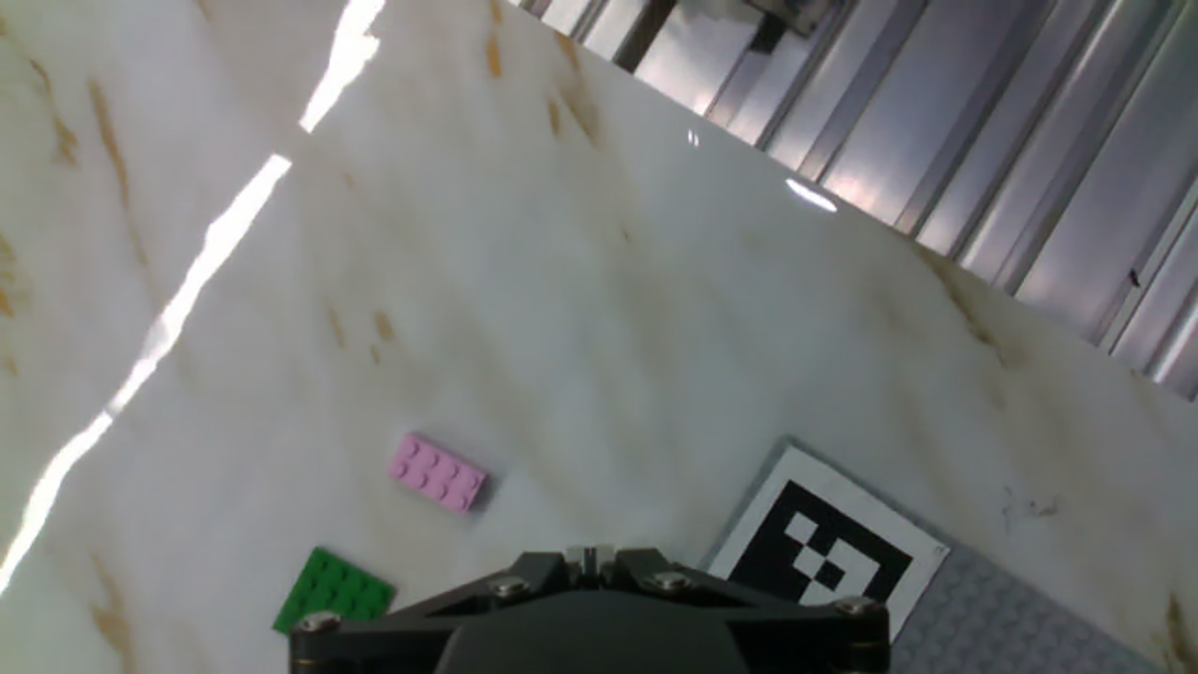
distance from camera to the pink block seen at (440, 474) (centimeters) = 29.4
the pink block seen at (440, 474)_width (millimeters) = 17
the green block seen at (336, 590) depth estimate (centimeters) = 29.9
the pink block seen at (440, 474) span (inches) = 1.2
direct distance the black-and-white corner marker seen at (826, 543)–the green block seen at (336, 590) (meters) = 0.173
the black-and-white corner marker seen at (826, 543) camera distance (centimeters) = 29.6
